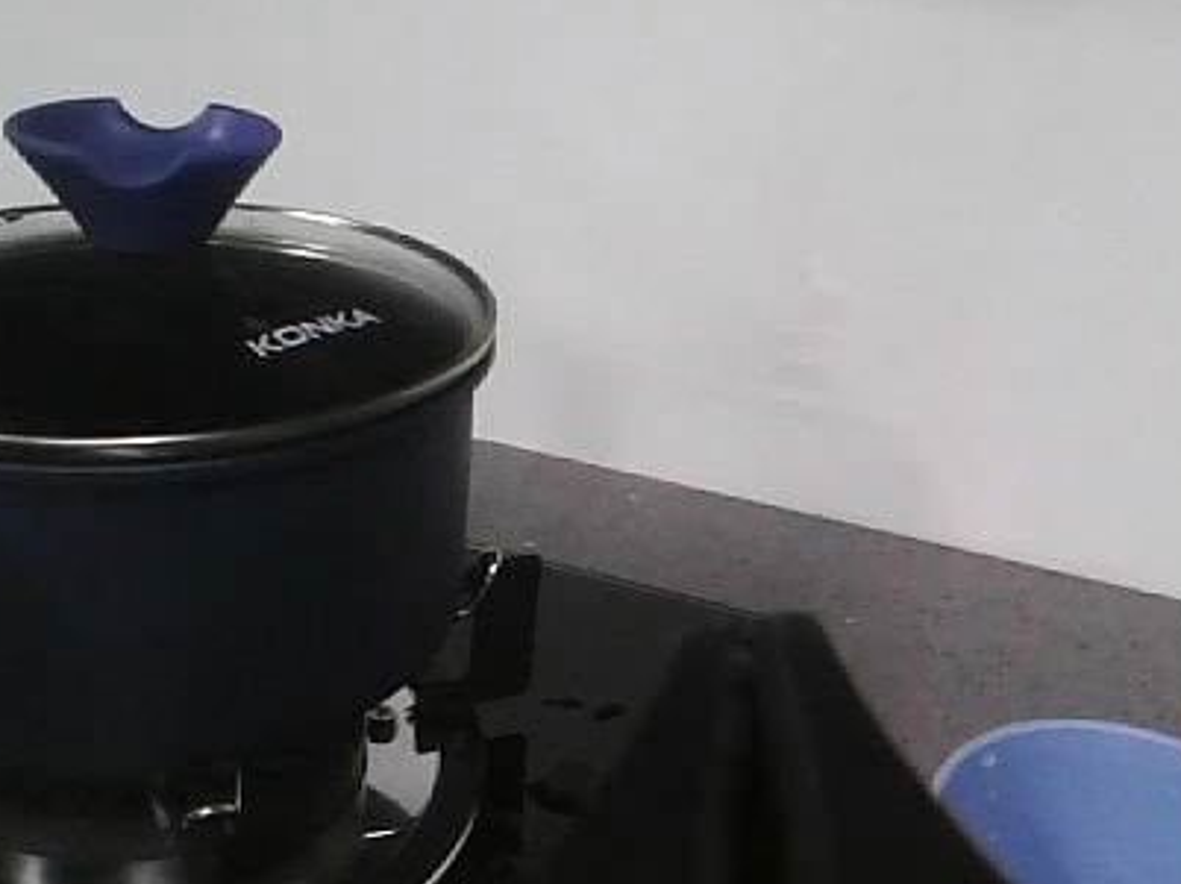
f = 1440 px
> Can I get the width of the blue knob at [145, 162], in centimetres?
3.2 cm
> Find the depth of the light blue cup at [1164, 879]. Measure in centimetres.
31.6 cm
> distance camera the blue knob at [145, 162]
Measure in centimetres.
34.3 cm
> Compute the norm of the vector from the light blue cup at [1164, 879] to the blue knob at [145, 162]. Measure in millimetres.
283 mm
